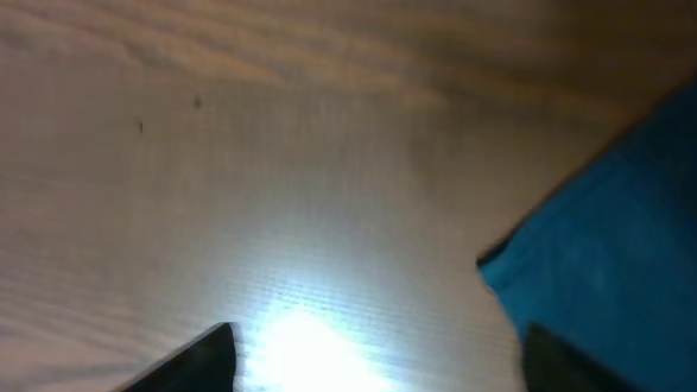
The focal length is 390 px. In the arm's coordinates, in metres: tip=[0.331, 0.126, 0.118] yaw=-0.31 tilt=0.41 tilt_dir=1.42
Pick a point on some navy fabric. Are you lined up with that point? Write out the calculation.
Navy fabric: pixel (626, 265)
Going straight down, the gripper lands at: (392, 268)
Error right in the picture ~ 0.128 m
Error up in the picture ~ 0.003 m
Picture right, in the arm's axes = (cos(yaw), sin(yaw)) = (cos(-0.31), sin(-0.31)) = (0.952, -0.305)
Picture up, in the arm's axes = (-sin(yaw), cos(yaw)) = (0.305, 0.952)
Move = error right * picture right + error up * picture up = 0.128 * (0.952, -0.305) + 0.003 * (0.305, 0.952) = (0.123, -0.036) m
Target = tip + move = (0.331, 0.126) + (0.123, -0.036) = (0.454, 0.090) m
Length of the move = sqrt(0.123**2 + (-0.036)**2) = 0.128 m
Lined up (within 0.02 m)? 0.128 >= 0.02, so no
